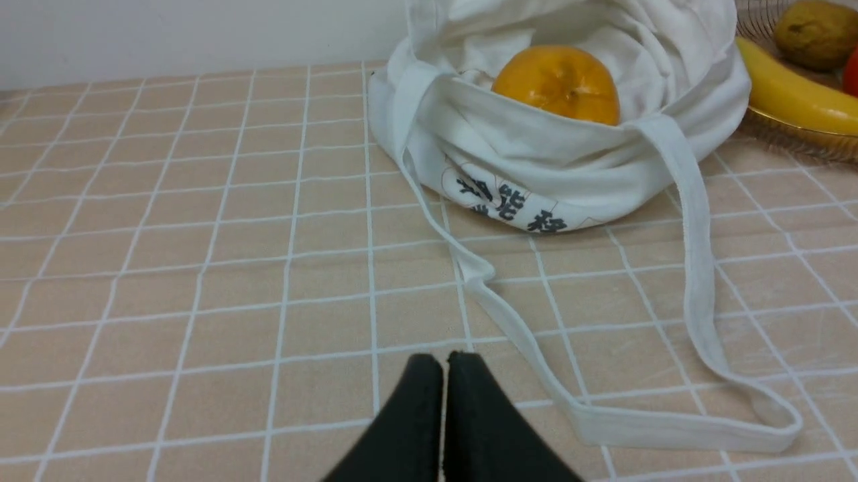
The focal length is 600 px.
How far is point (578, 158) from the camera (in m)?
0.333
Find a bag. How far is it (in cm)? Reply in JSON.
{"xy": [537, 168], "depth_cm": 33.4}
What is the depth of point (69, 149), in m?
0.451
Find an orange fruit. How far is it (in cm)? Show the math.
Pixel: (556, 84)
Opposite edges: (509, 62), (618, 98)
Apparent size = √((618 - 509)² + (98 - 62)²) = 115 px
Actual size ≈ 6.8 cm
Distance from the camera = focal length · actual size / apparent size = 600 · 6.8 / 115 = 35.5 cm
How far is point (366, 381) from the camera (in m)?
0.287
